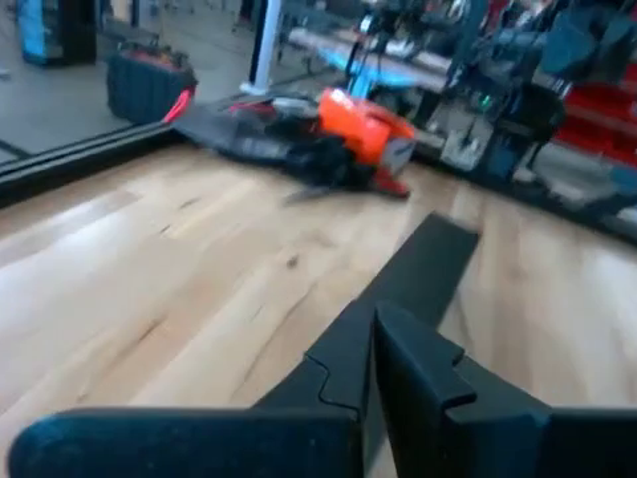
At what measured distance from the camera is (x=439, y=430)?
60mm

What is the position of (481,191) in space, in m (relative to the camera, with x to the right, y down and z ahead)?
(0.237, -0.069, 0.618)

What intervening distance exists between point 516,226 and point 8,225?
536 mm

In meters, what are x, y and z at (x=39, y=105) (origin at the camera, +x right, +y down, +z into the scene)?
(-1.683, -0.805, 2.628)

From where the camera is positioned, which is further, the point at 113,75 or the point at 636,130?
the point at 636,130

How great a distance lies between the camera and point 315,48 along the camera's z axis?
220.1 cm

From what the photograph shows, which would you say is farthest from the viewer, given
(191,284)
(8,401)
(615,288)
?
(615,288)

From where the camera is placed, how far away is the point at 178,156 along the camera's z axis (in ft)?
1.554

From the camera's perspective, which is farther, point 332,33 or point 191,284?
point 332,33

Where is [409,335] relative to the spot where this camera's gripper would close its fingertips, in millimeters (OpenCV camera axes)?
(4, -2, -29)

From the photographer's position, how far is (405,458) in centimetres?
7.9

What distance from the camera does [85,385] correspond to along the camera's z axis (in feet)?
0.735

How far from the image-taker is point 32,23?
3058 millimetres

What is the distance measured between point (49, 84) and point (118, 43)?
85.2 cm

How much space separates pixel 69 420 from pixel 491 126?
64.6cm

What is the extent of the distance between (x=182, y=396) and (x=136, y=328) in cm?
5.7

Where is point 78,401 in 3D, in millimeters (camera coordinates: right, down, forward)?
(-120, 81, 217)

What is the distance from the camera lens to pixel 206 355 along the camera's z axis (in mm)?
259

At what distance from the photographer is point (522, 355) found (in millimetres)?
332

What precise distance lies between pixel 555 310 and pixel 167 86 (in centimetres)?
268.1

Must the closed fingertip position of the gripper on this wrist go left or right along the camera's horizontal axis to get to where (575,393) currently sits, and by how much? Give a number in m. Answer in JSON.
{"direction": "right", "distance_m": 0.178}

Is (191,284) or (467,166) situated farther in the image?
(467,166)

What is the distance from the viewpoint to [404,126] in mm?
608

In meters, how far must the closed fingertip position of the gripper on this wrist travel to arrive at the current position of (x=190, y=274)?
0.234

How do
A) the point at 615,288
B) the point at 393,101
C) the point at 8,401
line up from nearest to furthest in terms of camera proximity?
the point at 8,401 → the point at 615,288 → the point at 393,101

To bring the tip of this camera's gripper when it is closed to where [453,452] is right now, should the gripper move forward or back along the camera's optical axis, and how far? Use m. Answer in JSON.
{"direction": "back", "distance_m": 0.053}

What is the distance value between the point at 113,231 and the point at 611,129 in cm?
414.2
